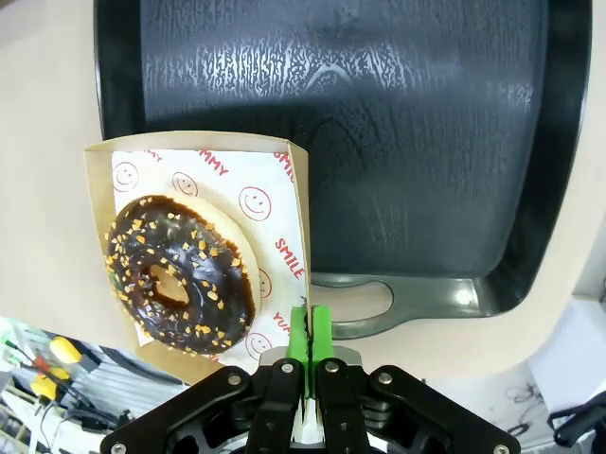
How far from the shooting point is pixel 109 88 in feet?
0.541

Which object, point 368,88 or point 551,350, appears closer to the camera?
point 368,88

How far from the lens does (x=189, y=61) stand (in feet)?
0.573

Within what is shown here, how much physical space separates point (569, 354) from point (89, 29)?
187.0cm

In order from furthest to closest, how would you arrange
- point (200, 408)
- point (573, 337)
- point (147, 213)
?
point (573, 337), point (147, 213), point (200, 408)

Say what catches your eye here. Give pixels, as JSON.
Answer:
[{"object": "box wall", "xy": [303, 213]}, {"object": "donut", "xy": [179, 274]}]

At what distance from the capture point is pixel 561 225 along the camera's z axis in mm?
216

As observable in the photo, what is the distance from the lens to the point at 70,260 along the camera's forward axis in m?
0.259

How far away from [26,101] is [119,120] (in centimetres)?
11.1

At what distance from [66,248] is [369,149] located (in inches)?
10.37

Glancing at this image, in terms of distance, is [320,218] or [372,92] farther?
[320,218]

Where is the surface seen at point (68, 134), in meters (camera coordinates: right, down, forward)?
(-0.176, -0.074, 0.203)

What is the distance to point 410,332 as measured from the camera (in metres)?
0.273

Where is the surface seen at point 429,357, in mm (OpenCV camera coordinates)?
(112, 112, 288)

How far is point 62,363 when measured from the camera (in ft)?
1.934

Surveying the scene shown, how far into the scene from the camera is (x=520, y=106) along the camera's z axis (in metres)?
0.174

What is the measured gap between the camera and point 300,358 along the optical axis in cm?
11.2

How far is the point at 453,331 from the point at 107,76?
318mm
